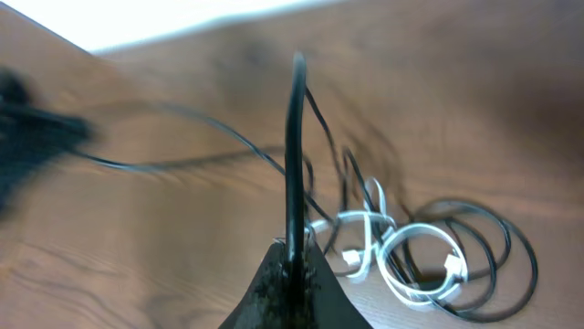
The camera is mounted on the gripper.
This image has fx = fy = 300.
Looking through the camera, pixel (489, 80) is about 37.9 centimeters away.
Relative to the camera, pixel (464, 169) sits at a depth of 36.0 centimeters.
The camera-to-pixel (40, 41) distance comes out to 76.6 centimeters.
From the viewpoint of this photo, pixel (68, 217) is 69.8 centimeters away.
